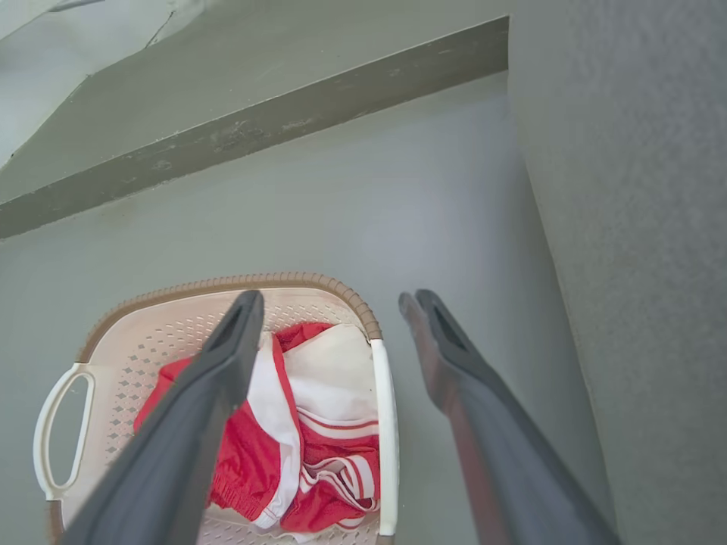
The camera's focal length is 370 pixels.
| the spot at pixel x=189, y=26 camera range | 58 cm |
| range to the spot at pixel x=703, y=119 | 12 cm |
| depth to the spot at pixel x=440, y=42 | 43 cm |
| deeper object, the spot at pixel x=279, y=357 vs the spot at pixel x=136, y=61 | the spot at pixel x=136, y=61 |
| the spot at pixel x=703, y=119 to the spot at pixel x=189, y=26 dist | 71 cm |
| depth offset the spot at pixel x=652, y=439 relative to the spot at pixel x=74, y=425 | -28 cm |
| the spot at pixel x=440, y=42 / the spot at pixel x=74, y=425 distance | 67 cm |
